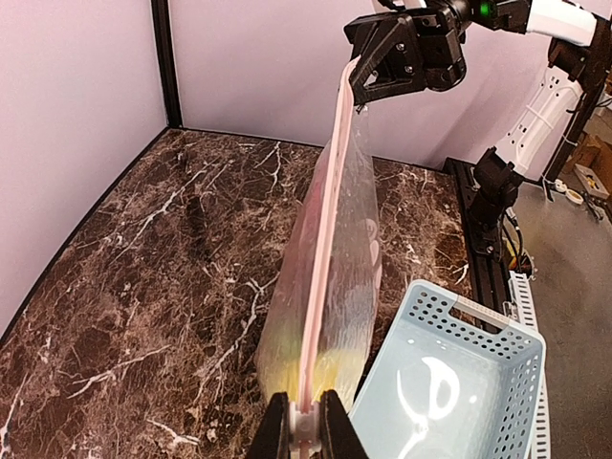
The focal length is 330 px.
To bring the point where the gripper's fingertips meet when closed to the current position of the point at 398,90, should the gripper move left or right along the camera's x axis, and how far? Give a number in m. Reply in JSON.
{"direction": "right", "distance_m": 0.079}

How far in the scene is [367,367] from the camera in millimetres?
389

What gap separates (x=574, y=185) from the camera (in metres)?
2.08

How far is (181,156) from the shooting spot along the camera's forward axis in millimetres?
688

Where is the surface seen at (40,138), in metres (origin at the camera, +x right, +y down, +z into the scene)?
(-0.430, -0.155, 0.416)

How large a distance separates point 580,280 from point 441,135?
0.46 meters

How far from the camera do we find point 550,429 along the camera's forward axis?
12.14 inches

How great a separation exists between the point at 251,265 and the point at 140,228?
0.22m

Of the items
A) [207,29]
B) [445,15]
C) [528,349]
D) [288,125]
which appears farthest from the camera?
[288,125]

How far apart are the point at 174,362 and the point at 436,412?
34.1 cm

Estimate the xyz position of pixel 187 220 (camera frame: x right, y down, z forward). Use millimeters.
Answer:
(-193, -19, 555)

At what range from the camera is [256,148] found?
28.25 inches

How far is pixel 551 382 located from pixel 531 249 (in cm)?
28.1

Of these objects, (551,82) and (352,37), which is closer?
(352,37)

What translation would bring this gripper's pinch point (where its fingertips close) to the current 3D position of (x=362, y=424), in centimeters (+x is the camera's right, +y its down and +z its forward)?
(7.4, 17.4, 24.4)

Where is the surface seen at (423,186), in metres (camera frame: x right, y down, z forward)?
(0.265, -0.093, 0.656)

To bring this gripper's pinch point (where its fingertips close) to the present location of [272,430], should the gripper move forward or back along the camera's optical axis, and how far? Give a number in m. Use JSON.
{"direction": "back", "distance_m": 0.023}

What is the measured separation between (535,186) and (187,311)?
845mm

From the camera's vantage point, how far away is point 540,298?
1.526 feet

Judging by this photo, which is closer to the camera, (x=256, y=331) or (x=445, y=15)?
(x=445, y=15)

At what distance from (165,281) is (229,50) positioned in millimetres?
536

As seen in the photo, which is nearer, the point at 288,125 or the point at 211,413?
the point at 211,413

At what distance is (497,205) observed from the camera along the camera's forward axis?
1.694ft

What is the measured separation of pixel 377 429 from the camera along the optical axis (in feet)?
1.09

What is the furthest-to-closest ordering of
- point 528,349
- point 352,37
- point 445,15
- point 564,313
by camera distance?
point 564,313, point 528,349, point 352,37, point 445,15

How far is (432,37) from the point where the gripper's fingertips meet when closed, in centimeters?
26.3

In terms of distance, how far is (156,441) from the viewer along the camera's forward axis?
30.9cm
